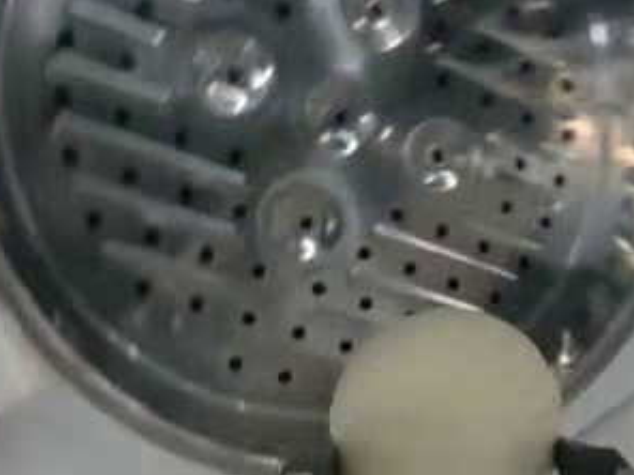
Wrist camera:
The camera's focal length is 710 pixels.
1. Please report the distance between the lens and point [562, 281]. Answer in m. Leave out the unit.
0.341
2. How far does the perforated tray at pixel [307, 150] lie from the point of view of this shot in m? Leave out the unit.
0.339
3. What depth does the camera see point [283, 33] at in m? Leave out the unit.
0.333
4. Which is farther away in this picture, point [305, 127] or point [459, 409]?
point [305, 127]
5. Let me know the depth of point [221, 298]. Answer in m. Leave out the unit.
0.339
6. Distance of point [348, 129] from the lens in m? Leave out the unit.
0.341
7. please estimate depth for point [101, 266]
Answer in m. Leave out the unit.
0.328
